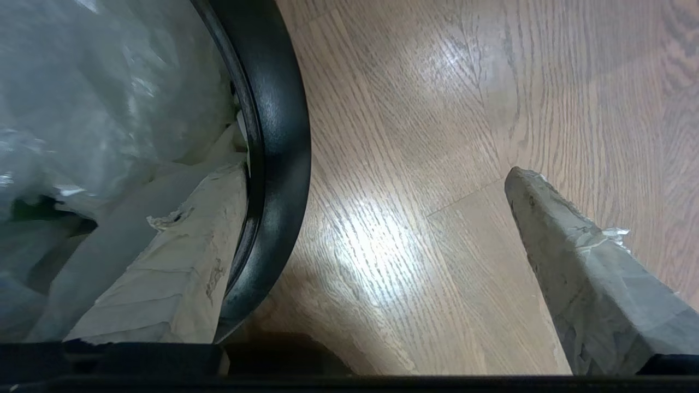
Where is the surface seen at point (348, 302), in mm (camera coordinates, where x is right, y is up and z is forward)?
(-4, -169, 576)

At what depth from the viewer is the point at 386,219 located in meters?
0.530

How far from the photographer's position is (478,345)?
0.662 metres

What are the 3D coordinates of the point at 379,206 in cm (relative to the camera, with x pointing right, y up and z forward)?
(4.1, -1.1, 52.0)

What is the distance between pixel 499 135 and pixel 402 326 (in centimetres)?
35.2

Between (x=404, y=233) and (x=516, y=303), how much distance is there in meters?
0.272

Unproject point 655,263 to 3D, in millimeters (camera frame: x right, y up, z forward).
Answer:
(569, -122, 655)

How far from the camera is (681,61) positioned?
0.495 meters

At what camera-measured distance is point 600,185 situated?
0.561 metres

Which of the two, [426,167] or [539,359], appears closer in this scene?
[426,167]

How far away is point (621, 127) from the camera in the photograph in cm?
52.4

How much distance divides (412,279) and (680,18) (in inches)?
20.37

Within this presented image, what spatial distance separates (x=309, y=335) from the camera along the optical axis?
590 mm

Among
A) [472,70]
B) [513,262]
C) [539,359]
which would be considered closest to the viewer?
[472,70]

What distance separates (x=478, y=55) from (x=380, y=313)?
1.376 feet

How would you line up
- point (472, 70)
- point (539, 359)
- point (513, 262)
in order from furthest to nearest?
point (539, 359), point (513, 262), point (472, 70)

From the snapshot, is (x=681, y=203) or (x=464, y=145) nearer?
(x=464, y=145)

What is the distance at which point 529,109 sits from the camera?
496 mm

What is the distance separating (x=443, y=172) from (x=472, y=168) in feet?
0.144

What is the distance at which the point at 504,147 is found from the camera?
1.675 feet

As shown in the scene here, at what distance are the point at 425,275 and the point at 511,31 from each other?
1.228 ft

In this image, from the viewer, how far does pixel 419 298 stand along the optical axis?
1.947 feet
